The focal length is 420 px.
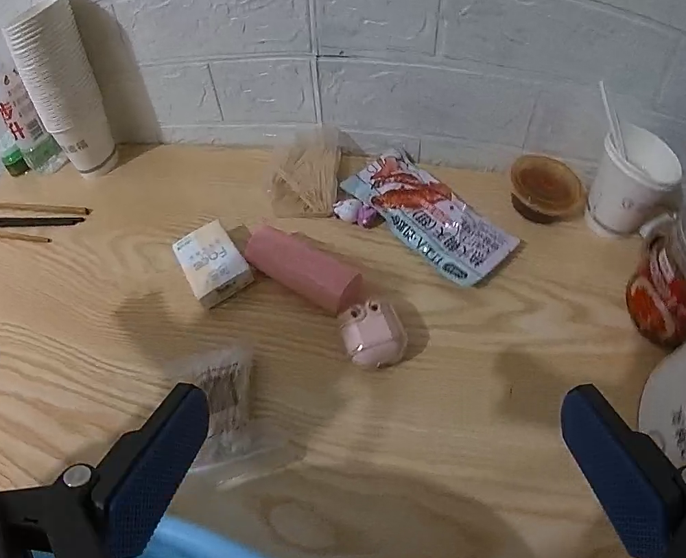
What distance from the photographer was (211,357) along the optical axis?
276 mm

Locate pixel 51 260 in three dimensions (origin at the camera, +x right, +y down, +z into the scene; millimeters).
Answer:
(-294, -14, 351)

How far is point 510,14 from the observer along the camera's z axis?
9.99 inches

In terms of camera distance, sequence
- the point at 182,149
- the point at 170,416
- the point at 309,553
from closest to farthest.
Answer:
1. the point at 170,416
2. the point at 309,553
3. the point at 182,149

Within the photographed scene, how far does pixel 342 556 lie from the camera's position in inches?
8.43

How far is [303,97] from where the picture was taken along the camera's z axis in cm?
36.7

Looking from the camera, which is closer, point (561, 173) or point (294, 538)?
point (294, 538)

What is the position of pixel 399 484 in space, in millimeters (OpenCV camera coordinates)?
(32, 127, 238)

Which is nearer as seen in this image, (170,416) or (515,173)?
(170,416)

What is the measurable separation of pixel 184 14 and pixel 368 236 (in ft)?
0.813

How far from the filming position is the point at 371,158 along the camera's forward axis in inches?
15.64

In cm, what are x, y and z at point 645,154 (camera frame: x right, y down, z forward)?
(25.9, -10.5, 28.5)

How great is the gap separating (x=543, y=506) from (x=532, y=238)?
22.0 cm

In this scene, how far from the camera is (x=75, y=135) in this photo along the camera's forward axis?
1.146 feet

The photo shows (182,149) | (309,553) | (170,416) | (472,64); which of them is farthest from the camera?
(182,149)

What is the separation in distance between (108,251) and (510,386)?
0.361m

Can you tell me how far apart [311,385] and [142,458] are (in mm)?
204

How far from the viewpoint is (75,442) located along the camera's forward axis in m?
0.254

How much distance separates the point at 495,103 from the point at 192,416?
333 millimetres

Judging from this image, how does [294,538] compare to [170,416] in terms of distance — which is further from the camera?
[294,538]

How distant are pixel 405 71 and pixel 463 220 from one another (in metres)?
0.136

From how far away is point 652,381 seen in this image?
9.67 inches

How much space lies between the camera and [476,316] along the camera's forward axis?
0.301 metres
